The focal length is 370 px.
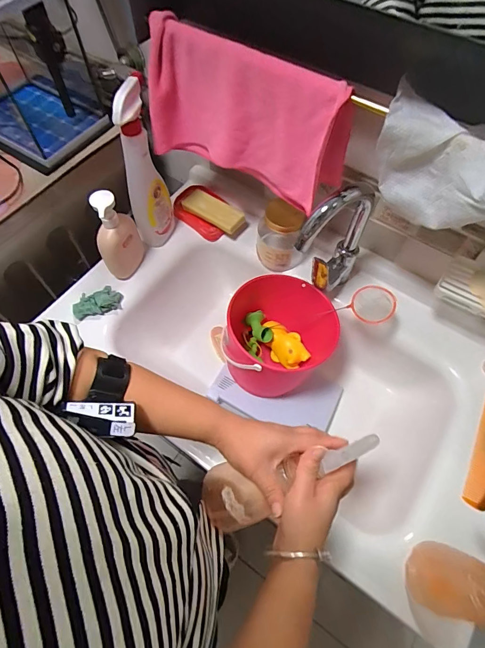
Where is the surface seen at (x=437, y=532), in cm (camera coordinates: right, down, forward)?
(27.5, 29.3, 52.1)

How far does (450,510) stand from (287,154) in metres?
0.565

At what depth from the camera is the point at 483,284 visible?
0.583 meters

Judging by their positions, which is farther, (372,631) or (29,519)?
(372,631)

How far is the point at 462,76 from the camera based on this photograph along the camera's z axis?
0.398 meters

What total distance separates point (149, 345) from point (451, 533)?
57.9cm

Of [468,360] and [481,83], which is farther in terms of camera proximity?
[468,360]

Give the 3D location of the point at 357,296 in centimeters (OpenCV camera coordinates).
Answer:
(19.7, -4.6, 63.3)

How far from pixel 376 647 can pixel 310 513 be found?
42.13 inches

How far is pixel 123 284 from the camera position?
0.722 meters

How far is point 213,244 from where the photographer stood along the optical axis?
0.781 m

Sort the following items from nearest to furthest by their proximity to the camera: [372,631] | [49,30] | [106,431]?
[106,431], [49,30], [372,631]

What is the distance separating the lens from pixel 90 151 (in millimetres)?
678

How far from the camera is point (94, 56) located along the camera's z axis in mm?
754

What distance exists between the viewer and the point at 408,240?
67.7 cm

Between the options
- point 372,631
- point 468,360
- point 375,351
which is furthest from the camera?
point 372,631

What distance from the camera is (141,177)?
0.668 meters

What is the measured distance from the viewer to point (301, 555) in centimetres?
34.0

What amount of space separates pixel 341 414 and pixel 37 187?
2.361ft

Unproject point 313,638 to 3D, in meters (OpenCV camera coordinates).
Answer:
(0.215, 0.948, 1.115)

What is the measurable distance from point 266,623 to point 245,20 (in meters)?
0.715

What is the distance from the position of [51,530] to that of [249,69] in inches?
20.71

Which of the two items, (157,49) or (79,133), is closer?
(157,49)
